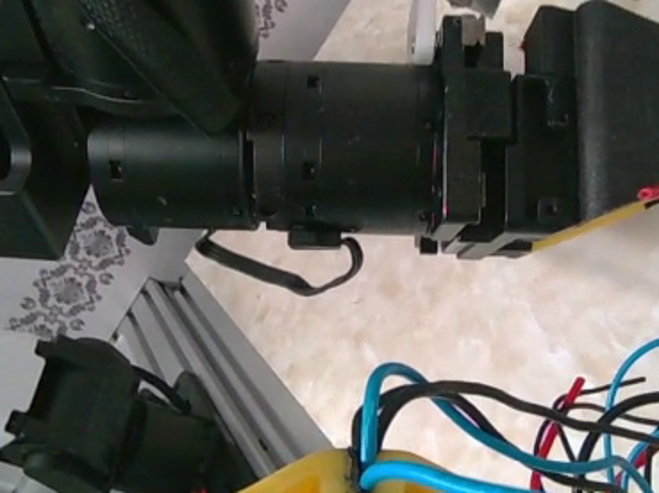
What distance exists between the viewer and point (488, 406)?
348 millimetres

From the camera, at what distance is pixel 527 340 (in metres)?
0.350

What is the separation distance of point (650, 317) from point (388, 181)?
0.173 meters

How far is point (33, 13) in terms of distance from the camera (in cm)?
16.9

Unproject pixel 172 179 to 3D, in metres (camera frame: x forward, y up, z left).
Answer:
(0.202, 0.019, 0.045)

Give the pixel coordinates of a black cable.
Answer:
[504, 401]

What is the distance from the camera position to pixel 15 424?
0.412 metres

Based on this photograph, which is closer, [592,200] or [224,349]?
[592,200]

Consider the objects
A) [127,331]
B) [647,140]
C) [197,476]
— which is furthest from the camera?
[127,331]

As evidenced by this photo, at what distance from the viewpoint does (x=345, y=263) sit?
507mm

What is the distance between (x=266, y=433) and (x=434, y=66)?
1.186 feet

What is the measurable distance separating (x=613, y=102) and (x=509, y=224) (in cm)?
4.1

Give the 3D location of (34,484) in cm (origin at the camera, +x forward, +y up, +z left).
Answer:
(75.5, -25.0, 30.8)

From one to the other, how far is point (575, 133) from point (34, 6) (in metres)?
0.139

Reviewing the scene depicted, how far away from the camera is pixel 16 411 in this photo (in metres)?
0.412

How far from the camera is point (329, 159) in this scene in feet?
0.635

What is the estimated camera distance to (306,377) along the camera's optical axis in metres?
0.479

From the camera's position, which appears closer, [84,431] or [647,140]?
[647,140]
